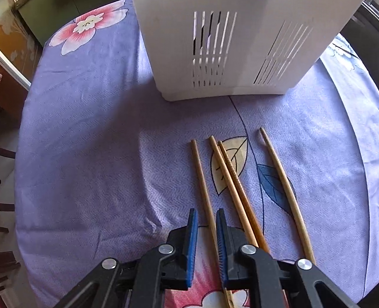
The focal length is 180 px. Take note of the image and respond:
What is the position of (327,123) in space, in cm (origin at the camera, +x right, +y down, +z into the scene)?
(15.4, -3.9, 16.2)

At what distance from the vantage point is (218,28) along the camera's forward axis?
3.50 inches

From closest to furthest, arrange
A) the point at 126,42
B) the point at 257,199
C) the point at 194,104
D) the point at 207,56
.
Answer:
the point at 207,56 → the point at 257,199 → the point at 194,104 → the point at 126,42

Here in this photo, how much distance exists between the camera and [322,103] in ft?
0.555

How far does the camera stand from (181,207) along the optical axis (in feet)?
0.464

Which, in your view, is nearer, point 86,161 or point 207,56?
point 207,56

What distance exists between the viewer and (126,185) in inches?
5.77

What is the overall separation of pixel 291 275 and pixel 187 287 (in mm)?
46

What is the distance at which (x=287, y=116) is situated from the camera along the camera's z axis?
163mm

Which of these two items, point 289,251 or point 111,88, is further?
point 111,88

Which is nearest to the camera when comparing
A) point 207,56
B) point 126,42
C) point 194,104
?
point 207,56

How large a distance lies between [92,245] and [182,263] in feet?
0.360

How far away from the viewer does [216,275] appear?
4.86 inches

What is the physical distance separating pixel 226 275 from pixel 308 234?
116 mm

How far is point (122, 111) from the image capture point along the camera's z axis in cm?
16.7

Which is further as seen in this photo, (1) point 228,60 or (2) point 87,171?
(2) point 87,171

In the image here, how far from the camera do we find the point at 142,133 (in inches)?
6.29

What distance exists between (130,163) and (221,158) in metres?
0.078

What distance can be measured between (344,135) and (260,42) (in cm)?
15.7

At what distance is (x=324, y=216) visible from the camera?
0.133 meters

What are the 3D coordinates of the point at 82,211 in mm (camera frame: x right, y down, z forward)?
(-100, 49, 140)

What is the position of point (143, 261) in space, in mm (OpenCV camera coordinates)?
(-21, 45, 67)

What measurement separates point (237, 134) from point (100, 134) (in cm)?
12.8
